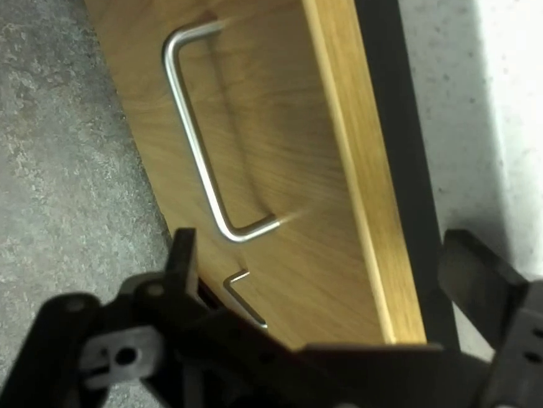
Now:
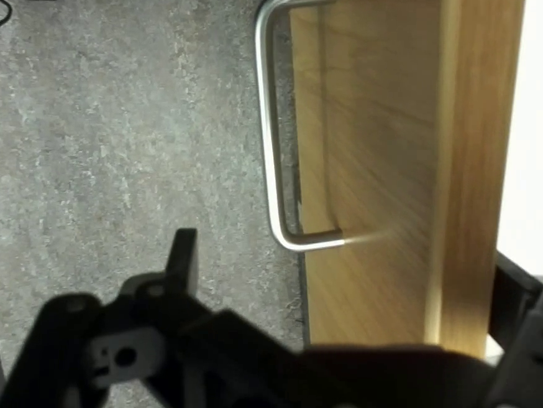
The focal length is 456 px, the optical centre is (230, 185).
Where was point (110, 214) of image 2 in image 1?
out of view
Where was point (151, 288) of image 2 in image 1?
on the gripper
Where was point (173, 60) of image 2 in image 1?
[11, 161]
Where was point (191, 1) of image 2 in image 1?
[16, 101]
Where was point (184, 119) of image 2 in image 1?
[38, 216]
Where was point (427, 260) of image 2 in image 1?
moved
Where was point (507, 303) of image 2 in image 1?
on the gripper
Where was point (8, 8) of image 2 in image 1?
out of view
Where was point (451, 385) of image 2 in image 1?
on the gripper
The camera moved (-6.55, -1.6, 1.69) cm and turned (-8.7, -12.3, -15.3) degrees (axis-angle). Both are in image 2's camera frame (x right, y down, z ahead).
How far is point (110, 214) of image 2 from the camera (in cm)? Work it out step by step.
Match in image 1: out of view, so can't triangulate
Depth: about 93.4 cm
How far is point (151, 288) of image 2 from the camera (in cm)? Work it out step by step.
Match in image 1: it moves with the camera, so can't triangulate
Depth: about 11.6 cm
